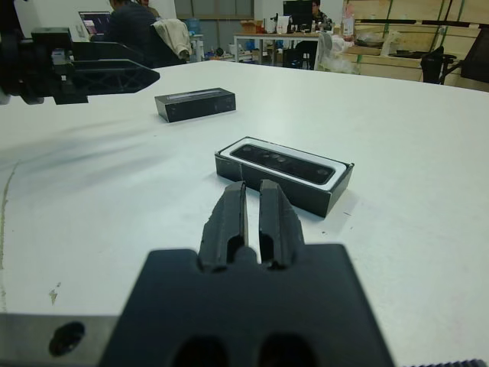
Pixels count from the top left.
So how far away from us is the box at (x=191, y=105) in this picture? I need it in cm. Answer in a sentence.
Seen from the camera, the box at (x=191, y=105) lies at a depth of 32.8cm.
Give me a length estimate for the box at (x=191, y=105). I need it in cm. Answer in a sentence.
The span of the box at (x=191, y=105) along its longest direction is 11.7cm.
